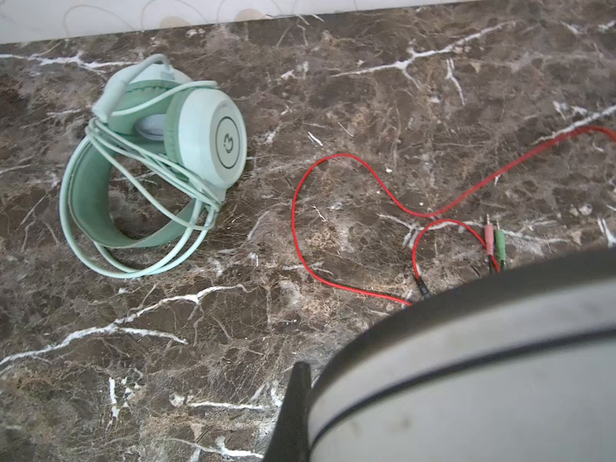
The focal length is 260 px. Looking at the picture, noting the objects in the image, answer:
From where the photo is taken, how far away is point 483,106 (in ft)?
1.116

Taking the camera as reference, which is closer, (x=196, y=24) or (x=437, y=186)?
(x=437, y=186)

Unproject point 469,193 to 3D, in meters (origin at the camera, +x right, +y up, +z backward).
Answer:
(0.203, 0.043, -0.318)

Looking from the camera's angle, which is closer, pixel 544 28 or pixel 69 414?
pixel 69 414

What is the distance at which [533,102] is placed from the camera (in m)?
0.338

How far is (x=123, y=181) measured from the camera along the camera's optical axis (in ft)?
1.130

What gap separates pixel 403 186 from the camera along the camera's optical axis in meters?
0.324

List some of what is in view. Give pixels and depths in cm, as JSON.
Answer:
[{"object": "mint green headphones", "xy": [210, 132], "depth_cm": 25.1}]

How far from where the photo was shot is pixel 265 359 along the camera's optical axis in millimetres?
292

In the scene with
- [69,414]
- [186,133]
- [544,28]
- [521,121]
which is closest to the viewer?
[186,133]

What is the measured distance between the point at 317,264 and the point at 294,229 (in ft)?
0.161

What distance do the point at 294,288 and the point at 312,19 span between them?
363 millimetres

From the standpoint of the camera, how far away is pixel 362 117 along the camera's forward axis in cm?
34.6

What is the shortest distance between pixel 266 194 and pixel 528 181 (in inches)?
13.08

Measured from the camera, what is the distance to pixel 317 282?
1.004 ft

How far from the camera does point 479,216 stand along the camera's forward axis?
1.022 feet

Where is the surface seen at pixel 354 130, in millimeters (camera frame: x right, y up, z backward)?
(62, 124, -343)

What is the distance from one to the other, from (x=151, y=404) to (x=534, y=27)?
2.217 feet
